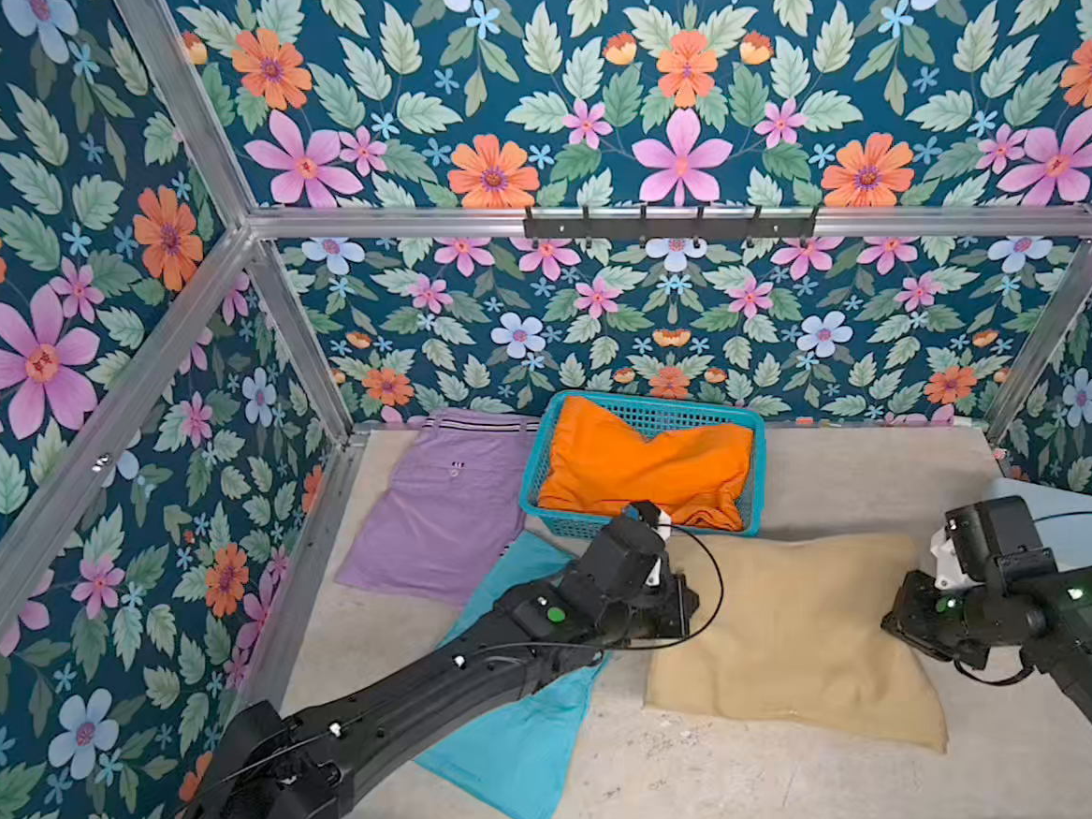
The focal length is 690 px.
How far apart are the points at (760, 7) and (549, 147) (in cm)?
29.5
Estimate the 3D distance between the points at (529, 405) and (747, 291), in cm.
43.0
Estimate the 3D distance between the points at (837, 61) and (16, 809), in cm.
115.2
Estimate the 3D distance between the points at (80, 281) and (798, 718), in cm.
88.8
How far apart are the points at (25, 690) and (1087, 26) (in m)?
1.318
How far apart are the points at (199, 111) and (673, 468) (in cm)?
77.9
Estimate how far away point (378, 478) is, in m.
1.156
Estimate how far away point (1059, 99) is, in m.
0.844
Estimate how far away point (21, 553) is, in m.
0.594
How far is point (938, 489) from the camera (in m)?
1.141
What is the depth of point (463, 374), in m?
1.185
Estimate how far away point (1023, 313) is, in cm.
109.0
